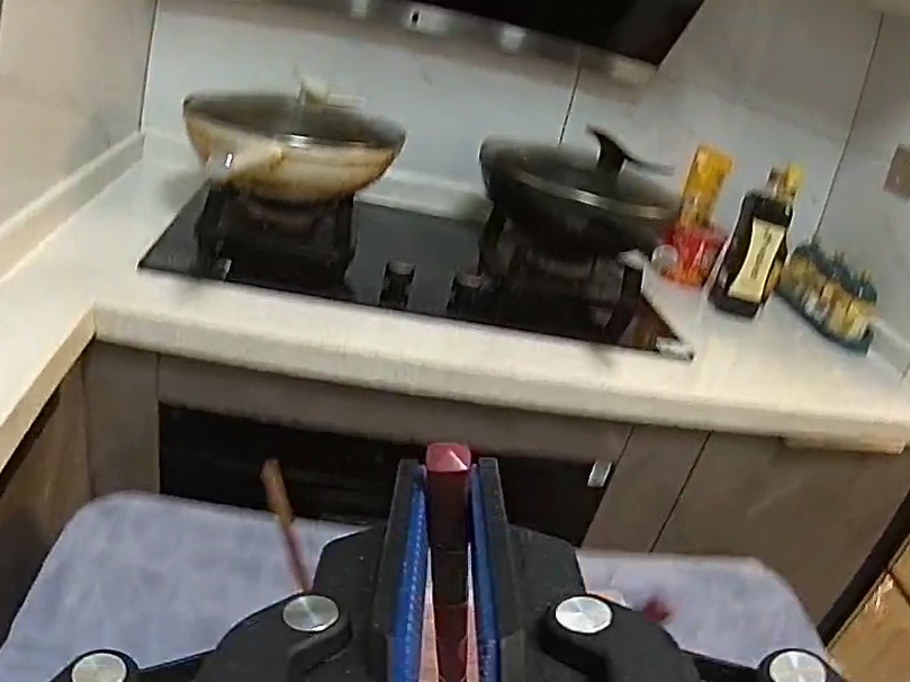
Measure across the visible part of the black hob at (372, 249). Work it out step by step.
Physical span ≈ 70.8 cm
Edges: (176, 217), (642, 294)
Span in the image = √((642 - 176)² + (294 - 217)²) = 472 px
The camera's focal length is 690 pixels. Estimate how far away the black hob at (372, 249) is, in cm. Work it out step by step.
Distance from the camera = focal length × physical span / span in the image = 690 × 70.8 / 472 = 103.5 cm
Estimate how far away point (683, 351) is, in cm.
93.1
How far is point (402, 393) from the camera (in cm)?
79.2
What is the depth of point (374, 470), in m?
0.844
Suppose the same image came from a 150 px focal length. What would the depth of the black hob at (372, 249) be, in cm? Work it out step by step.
Distance from the camera = focal length × physical span / span in the image = 150 × 70.8 / 472 = 22.5 cm
